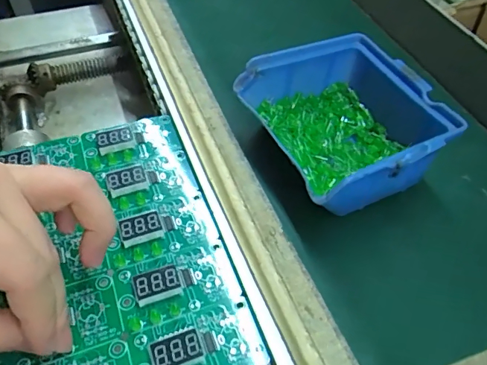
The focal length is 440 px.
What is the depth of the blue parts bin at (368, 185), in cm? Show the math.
Endpoints: (300, 45), (404, 190)
True span ~ 10.7 cm
Span in the image = sqrt((404 - 300)**2 + (190 - 45)**2) = 178 px
Depth = focal length * true span / span in the image = 440 * 10.7 / 178 = 26.4 cm
